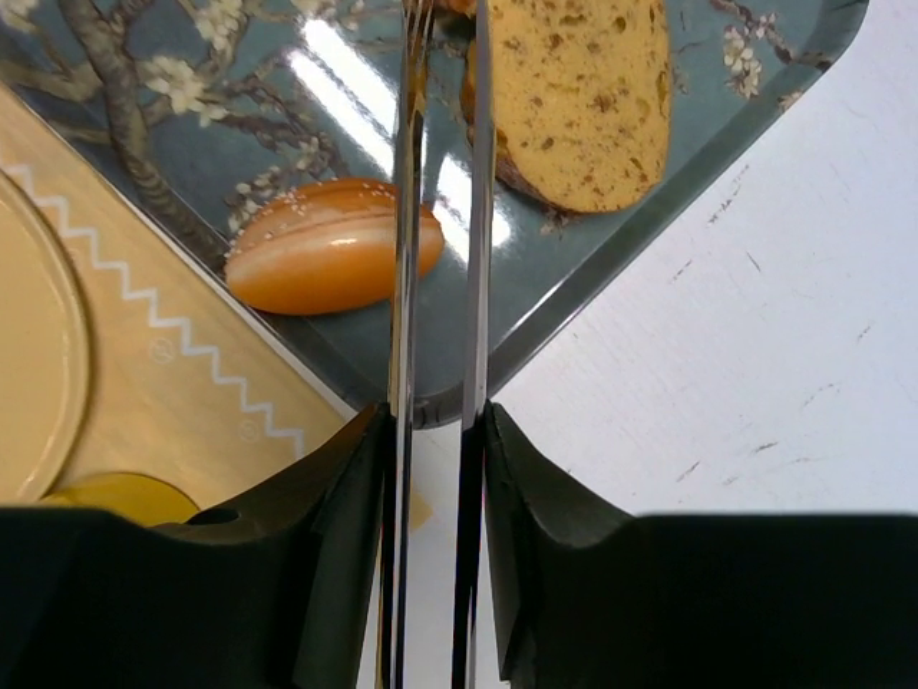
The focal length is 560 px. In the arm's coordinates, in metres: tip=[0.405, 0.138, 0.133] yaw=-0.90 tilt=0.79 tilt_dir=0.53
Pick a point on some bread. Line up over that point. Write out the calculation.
Bread: pixel (313, 254)
Where the gripper would land: (411, 363)
Offset right in the image ≈ -0.037 m
Offset up in the image ≈ 0.045 m
Image right, in the arm's axes = (cos(yaw), sin(yaw)) = (cos(-0.90), sin(-0.90)) = (0.622, -0.783)
Image up, in the arm's axes = (-sin(yaw), cos(yaw)) = (0.783, 0.622)
Move = offset right × image right + offset up × image up = -0.037 × (0.622, -0.783) + 0.045 × (0.783, 0.622) = (0.012, 0.057) m
Goal = tip + move = (0.405, 0.138) + (0.012, 0.057) = (0.417, 0.195) m
Length of the move = √(0.012² + 0.057²) = 0.058 m
Lined up before the move (within 0.02 m)? 0.058 ≥ 0.02, so no
